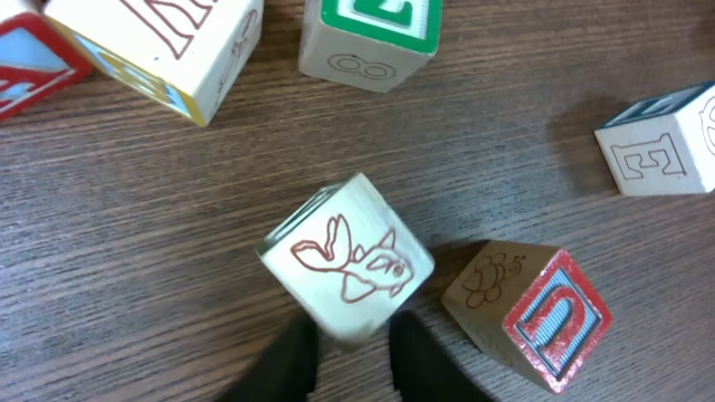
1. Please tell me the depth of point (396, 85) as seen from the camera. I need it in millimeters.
It's about 113 mm away.
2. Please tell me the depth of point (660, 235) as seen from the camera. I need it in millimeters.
It's about 164 mm away.
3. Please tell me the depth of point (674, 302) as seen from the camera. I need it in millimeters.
It's about 165 mm away.
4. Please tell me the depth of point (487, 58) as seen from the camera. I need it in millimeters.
It's about 138 mm away.
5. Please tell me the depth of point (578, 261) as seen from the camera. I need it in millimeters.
It's about 148 mm away.
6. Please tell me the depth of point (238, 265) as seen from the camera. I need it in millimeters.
It's about 107 mm away.
